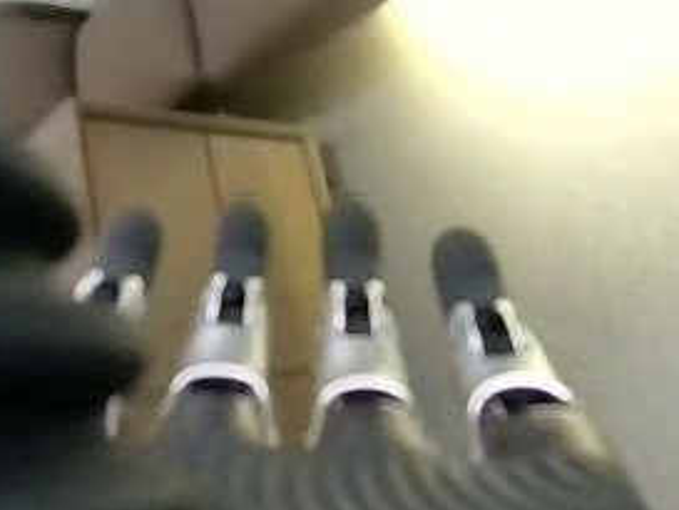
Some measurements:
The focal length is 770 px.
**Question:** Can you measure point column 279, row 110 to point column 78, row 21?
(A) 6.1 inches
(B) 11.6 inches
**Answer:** B

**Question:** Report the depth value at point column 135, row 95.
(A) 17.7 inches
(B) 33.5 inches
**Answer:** B

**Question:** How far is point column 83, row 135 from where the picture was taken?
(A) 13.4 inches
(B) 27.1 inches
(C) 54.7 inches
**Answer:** B

